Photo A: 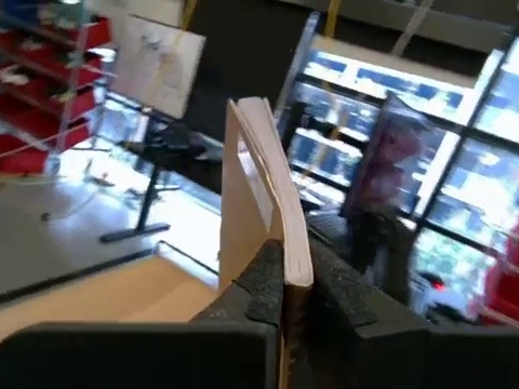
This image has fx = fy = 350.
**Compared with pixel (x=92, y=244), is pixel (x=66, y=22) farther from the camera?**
yes

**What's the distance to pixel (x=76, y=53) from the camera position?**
The z-distance from the camera to pixel (x=76, y=53) is 3.13m.

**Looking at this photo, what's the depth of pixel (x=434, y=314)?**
The range from the camera to pixel (x=434, y=314) is 1.06m.

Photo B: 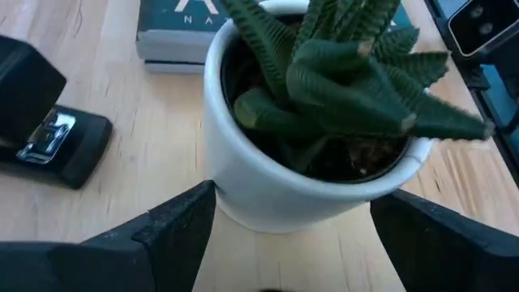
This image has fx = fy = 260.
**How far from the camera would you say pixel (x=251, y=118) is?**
Pixel (x=251, y=118) appears at a camera distance of 0.06m.

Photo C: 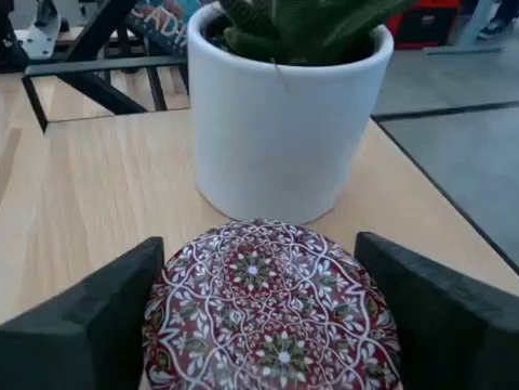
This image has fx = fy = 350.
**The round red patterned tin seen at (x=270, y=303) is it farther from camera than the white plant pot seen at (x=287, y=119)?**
no

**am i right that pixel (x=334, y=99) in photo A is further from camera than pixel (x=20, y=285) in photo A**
yes

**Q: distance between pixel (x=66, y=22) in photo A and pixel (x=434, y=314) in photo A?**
The real-world distance between pixel (x=66, y=22) in photo A and pixel (x=434, y=314) in photo A is approximately 3.55m.

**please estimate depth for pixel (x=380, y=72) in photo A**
The camera is separated from pixel (x=380, y=72) in photo A by 2.97m.

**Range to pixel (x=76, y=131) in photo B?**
Relative to the camera, pixel (x=76, y=131) in photo B sits at a depth of 0.13m.

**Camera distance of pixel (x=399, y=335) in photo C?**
The range from the camera to pixel (x=399, y=335) in photo C is 0.08m.

